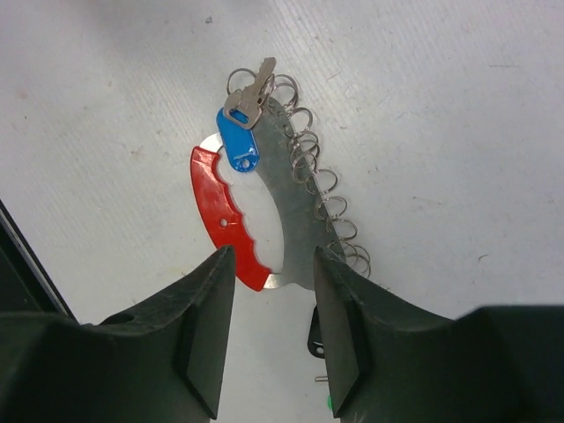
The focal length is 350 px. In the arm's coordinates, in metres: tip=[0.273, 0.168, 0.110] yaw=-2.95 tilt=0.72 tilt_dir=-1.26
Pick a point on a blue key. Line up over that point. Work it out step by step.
Blue key: at (240, 144)
Spot straight below the gripper: (291, 213)
Offset right in the image ≈ -0.036 m
Offset up in the image ≈ 0.049 m
Image right, in the arm's axes = (cos(yaw), sin(yaw)) = (cos(-2.95), sin(-2.95)) = (-0.982, -0.190)
Image up, in the arm's axes = (-sin(yaw), cos(yaw)) = (0.190, -0.982)
Move = offset right × image right + offset up × image up = -0.036 × (-0.982, -0.190) + 0.049 × (0.190, -0.982) = (0.045, -0.041) m
Target = tip + move = (0.273, 0.168) + (0.045, -0.041) = (0.318, 0.127) m
Distance to move = √(0.045² + (-0.041)²) = 0.061 m
Lined up already (within 0.02 m)? 0.061 ≥ 0.02, so no
